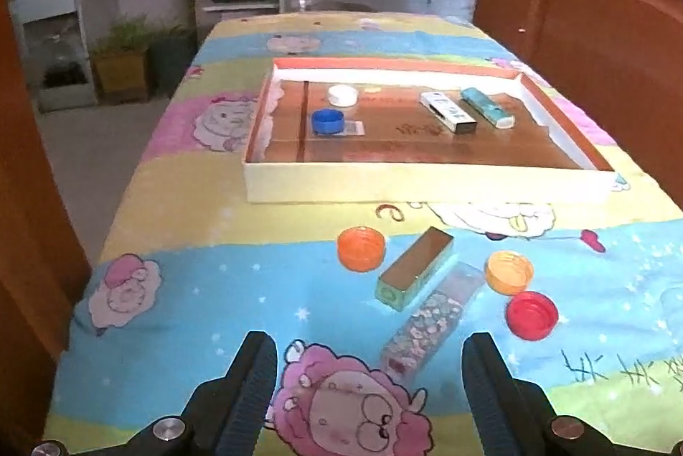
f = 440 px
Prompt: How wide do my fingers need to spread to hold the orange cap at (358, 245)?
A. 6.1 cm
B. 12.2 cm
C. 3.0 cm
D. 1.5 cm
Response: C.

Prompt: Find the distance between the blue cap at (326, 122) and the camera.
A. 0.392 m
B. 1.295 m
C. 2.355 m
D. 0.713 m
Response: A.

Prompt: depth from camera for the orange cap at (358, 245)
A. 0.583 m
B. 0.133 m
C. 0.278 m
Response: C.

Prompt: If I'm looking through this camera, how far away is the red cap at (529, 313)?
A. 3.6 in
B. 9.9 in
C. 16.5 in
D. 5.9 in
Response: B.

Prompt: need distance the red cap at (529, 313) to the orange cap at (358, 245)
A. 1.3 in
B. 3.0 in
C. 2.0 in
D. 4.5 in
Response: D.

